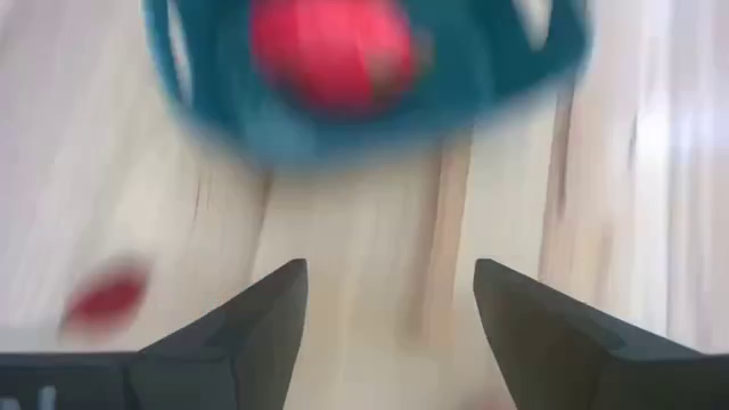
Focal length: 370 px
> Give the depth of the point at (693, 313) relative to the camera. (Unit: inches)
Looks like 7 in.
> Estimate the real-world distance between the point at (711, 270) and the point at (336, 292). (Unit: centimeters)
That's roughly 20 cm.
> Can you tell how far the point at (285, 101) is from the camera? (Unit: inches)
Depth: 7 in.
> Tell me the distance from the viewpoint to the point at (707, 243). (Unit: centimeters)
I'd estimate 19 cm.
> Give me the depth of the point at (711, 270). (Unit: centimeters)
Approximately 19 cm.
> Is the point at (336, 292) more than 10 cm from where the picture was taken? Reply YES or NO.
YES
